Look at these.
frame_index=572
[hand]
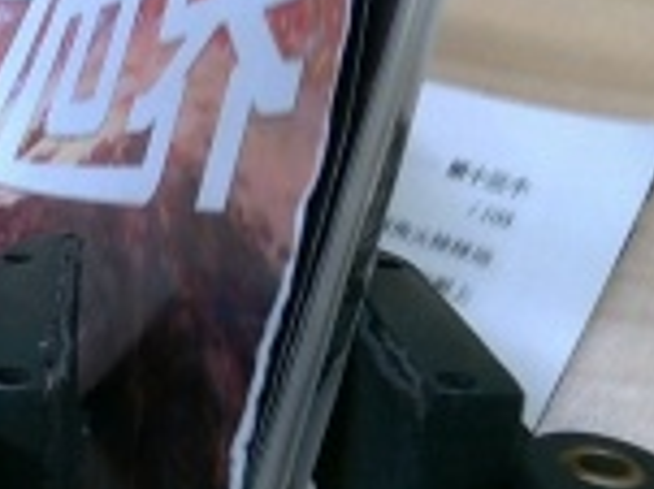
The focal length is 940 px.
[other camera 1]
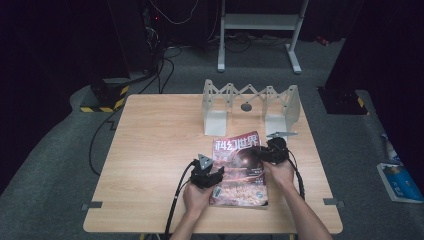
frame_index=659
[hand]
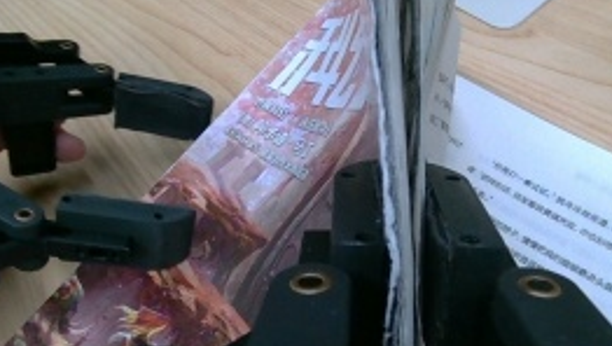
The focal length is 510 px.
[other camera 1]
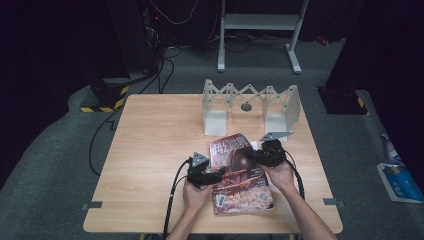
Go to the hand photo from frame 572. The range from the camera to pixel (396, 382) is 8 cm.
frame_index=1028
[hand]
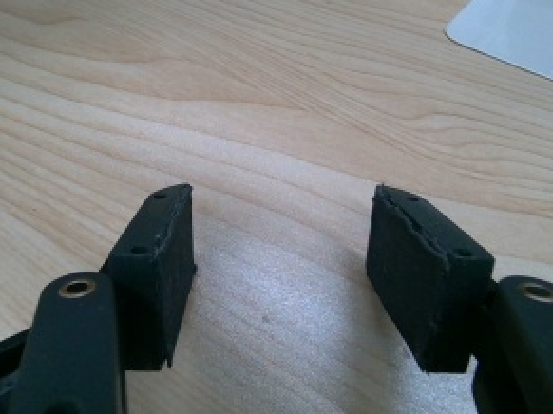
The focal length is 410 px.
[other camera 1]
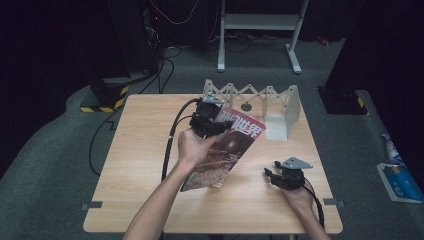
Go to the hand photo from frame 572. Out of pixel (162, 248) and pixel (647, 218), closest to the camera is pixel (162, 248).
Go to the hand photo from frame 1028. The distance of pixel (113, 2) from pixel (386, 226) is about 17 cm.
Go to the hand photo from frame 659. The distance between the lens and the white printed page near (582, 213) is 17 cm.
